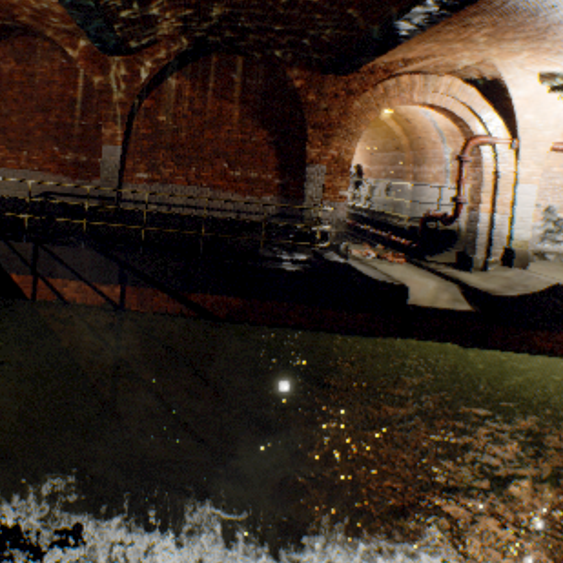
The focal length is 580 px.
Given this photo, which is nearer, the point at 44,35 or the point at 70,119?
the point at 44,35

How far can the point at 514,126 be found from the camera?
14.6 m

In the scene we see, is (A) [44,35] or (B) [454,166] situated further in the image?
(B) [454,166]

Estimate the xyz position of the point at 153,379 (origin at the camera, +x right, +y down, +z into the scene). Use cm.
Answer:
(-277, 202, 1264)

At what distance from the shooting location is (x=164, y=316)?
1218cm

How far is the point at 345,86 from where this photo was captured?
1337cm

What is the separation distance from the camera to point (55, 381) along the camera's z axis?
1233 cm

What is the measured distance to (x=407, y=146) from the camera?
69.9ft

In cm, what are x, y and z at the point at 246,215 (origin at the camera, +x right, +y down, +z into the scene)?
(-90, -167, 1448)

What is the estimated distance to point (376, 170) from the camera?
2536 centimetres

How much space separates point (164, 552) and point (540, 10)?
10982 millimetres

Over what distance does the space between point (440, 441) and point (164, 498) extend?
5.90m

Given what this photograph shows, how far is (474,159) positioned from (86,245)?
983 cm

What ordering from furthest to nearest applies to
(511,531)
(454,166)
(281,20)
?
(454,166) → (511,531) → (281,20)

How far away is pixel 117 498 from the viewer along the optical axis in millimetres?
12136

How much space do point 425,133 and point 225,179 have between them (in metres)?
8.26

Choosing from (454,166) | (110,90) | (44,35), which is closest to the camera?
(44,35)

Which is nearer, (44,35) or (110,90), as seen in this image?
(44,35)

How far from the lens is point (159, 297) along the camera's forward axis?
40.4ft

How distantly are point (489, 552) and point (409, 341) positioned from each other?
4017 mm

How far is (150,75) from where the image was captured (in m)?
13.0

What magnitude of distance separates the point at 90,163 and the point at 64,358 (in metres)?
4.73

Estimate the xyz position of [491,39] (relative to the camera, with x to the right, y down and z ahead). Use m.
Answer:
(3.76, -4.48, 10.94)
